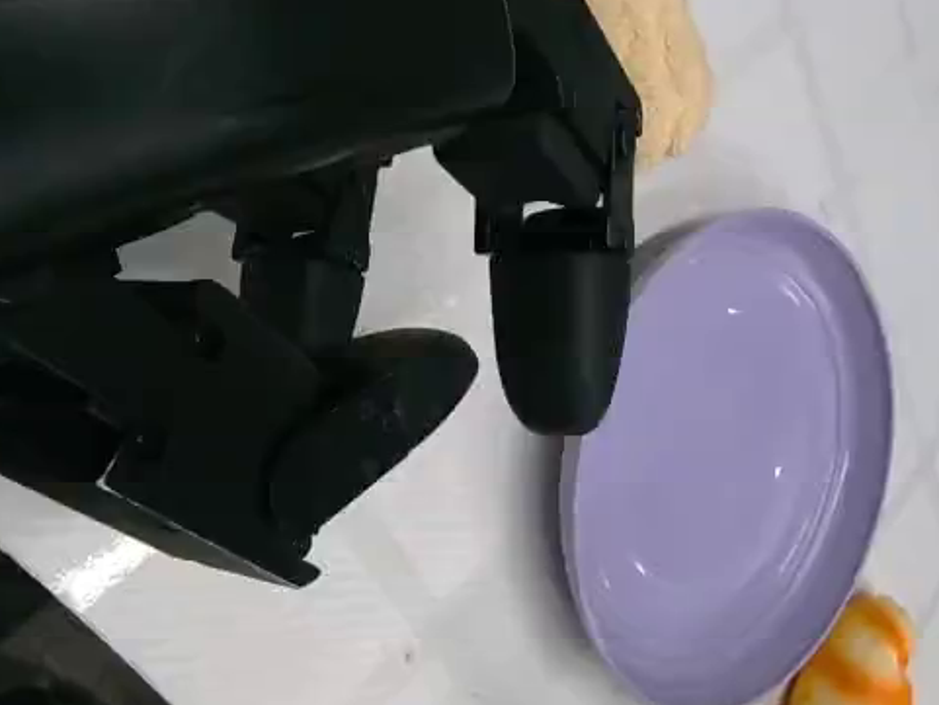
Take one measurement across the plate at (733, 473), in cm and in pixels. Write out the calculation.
Physical span ≈ 19.5 cm
Edge pixels: (641, 697), (817, 225)
Apparent span = √((817 - 641)² + (697 - 225)²) = 504 px
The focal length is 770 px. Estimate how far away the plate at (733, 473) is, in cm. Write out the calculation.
Distance from the camera = focal length · physical span / apparent span = 770 · 19.5 / 504 = 29.8 cm
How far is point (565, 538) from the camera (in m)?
0.248
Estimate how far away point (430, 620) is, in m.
0.245
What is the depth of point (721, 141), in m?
0.318
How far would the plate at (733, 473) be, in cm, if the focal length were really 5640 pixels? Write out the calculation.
Distance from the camera = focal length · physical span / apparent span = 5640 · 19.5 / 504 = 218.2 cm
